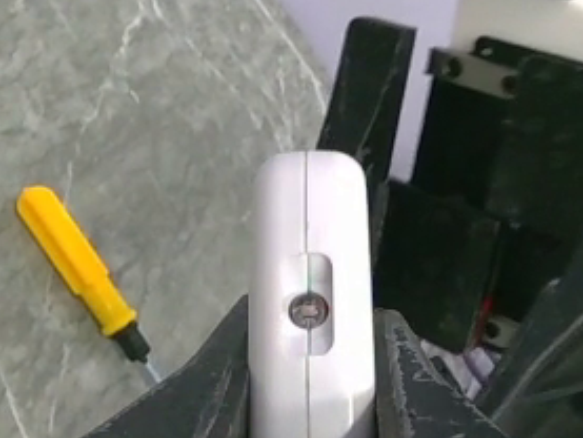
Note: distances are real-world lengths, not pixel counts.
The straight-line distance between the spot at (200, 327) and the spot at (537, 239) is 27.2 cm.
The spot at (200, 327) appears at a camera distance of 48.1 cm.
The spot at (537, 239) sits 24.7 cm from the camera.
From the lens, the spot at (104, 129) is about 49.0 cm away.
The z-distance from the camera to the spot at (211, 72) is 60.1 cm.
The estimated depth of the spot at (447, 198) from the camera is 26.0 cm.
